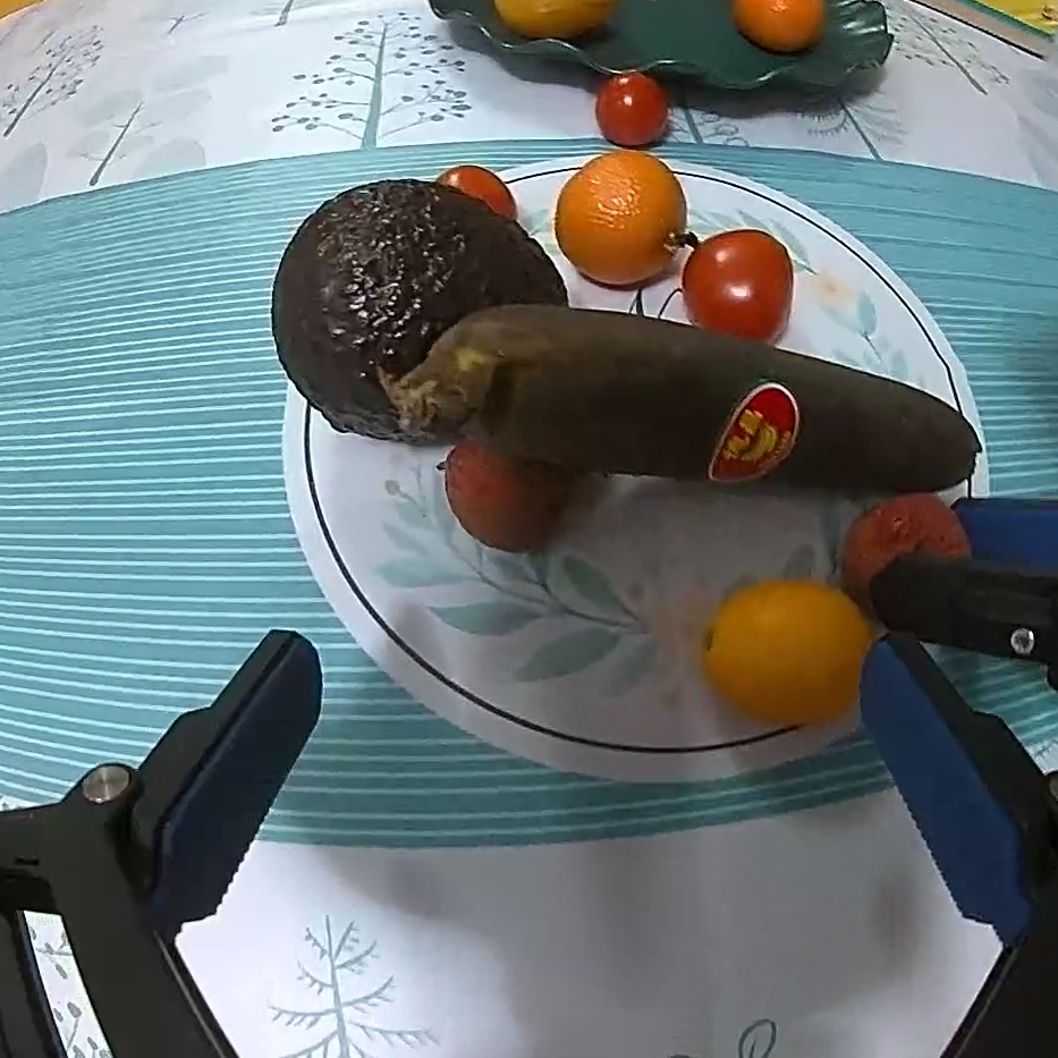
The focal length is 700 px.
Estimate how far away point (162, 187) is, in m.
0.226
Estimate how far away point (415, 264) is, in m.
0.134
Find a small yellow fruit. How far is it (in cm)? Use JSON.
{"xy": [787, 648], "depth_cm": 12.9}
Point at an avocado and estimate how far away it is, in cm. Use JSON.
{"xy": [394, 293], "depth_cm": 13.2}
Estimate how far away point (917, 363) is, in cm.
20.3
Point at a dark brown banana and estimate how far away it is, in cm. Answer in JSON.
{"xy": [677, 407], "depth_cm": 13.6}
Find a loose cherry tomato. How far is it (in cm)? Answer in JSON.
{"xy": [629, 109], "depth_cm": 23.0}
